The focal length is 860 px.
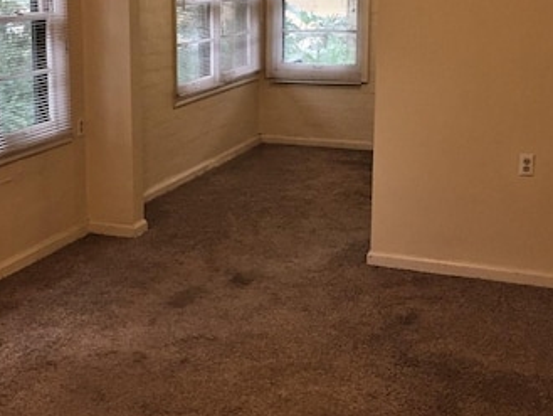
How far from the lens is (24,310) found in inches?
156

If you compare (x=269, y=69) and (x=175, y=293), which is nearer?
(x=175, y=293)

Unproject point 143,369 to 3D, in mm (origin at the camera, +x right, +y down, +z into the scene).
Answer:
(-517, 623, 3406)

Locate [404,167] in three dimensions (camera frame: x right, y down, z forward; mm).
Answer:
(650, -209, 4440)

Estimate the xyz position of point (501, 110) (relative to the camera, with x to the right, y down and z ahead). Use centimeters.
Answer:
(109, -47, 420)

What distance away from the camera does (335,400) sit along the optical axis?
10.5ft

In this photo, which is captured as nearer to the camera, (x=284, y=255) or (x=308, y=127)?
(x=284, y=255)

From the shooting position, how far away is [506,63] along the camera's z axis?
4138mm

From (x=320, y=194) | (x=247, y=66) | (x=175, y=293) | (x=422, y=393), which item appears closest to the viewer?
(x=422, y=393)

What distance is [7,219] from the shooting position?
4363 millimetres

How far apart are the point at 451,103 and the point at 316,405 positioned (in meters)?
1.79

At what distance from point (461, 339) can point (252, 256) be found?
4.50 ft

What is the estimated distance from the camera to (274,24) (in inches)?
297

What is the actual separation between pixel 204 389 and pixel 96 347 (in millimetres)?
587

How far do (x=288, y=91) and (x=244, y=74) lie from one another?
0.54 m

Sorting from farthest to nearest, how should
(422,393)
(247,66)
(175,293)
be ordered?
(247,66) > (175,293) > (422,393)

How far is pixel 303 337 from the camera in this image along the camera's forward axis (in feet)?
12.2

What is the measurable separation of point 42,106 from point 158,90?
1.42m

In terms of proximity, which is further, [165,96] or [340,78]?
[340,78]

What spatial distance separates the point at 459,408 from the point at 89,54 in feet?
9.34

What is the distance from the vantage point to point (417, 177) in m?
4.43

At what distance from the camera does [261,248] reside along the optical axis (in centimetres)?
485

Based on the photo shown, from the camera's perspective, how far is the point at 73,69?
187 inches
